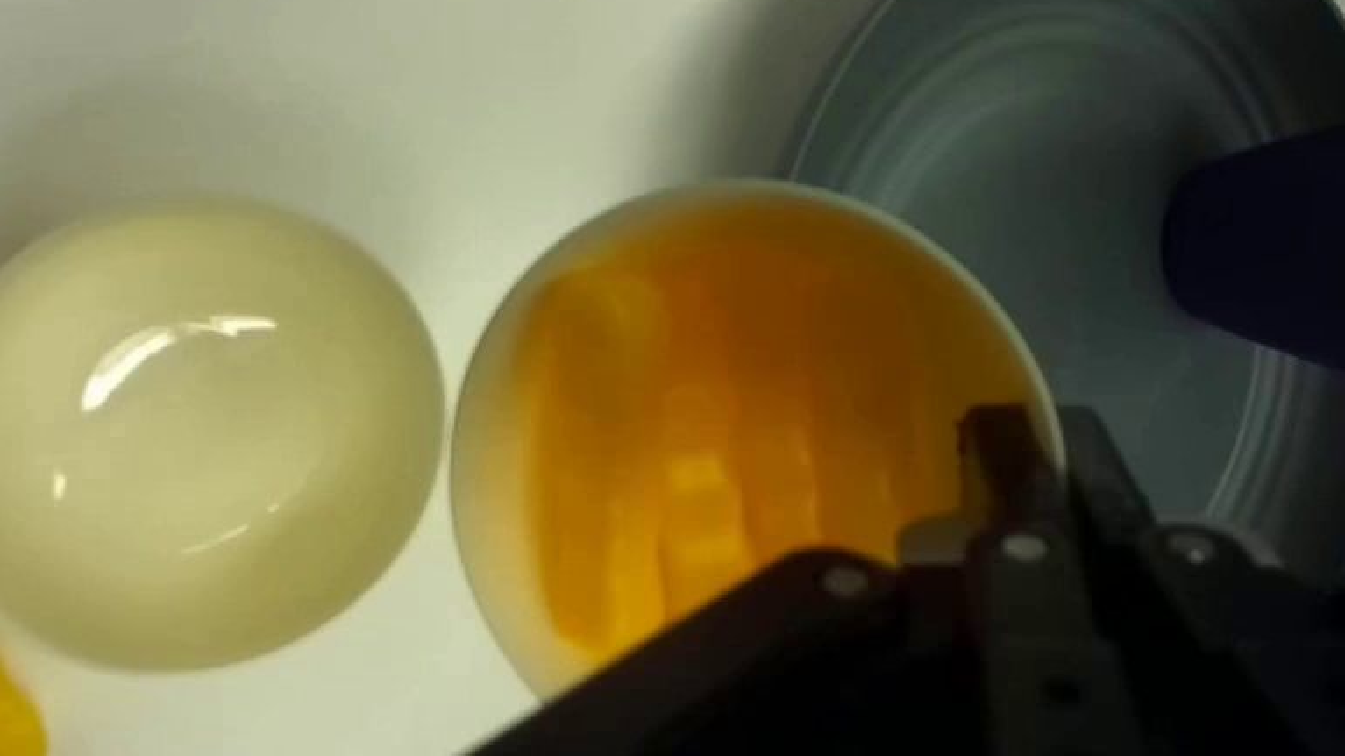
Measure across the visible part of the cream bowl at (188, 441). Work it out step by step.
True span ≈ 8.0 cm
Edges: (140, 213), (213, 667)
Span in pixels = √((213 - 140)² + (667 - 213)²) = 460 px
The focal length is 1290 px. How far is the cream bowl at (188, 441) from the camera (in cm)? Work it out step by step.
Distance from the camera = focal length · true span / span in pixels = 1290 · 8.0 / 460 = 22.4 cm
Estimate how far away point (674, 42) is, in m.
0.299
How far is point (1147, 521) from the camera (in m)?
0.137
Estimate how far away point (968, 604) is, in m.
0.120
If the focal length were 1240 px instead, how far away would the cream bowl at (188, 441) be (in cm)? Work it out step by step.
Distance from the camera = focal length · true span / span in pixels = 1240 · 8.0 / 460 = 21.6 cm
